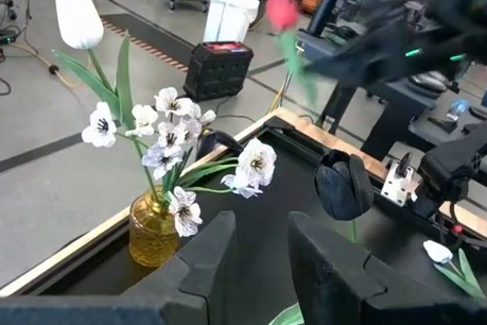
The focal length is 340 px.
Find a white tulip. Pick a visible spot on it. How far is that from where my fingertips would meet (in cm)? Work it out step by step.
Where the fingertips would meet: pixel (264, 226), depth ≈ 11.0 cm
White tulip: pixel (82, 29), depth ≈ 26.5 cm
Forward = object depth - fingertip depth = 26.5 - 11.0 = 15.5 cm
Right of the fingertips ≈ -12.7 cm
Down from the fingertips ≈ -12.5 cm
Total distance = √(forward² + right² + down²) = √(15.5² + (-12.7)² + (-12.5)²) = 23.6 cm
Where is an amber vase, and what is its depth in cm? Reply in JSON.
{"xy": [155, 238], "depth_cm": 41.9}
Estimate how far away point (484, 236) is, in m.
0.703
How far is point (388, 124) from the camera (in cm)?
100.3
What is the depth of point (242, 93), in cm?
293.6
